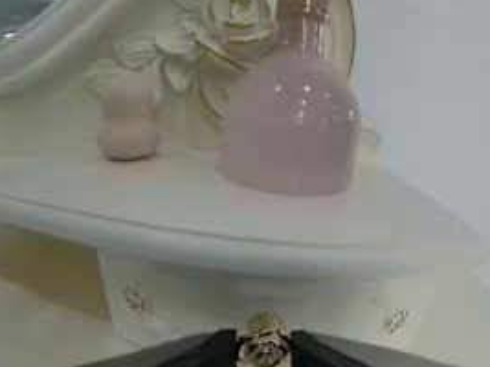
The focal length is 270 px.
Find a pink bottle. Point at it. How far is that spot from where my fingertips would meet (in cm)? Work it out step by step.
Where the fingertips would meet: pixel (244, 329), depth ≈ 10.7 cm
Pink bottle: pixel (292, 118), depth ≈ 13.2 cm
Ahead = object depth - fingertip depth = 13.2 - 10.7 = 2.5 cm
Right of the fingertips ≈ 2.2 cm
Down from the fingertips ≈ -9.3 cm
Total distance = √(ahead² + right² + down²) = √(2.5² + 2.2² + (-9.3)²) = 9.9 cm
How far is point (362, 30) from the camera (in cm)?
19.0
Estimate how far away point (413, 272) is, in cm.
9.3
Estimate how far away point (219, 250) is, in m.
0.089
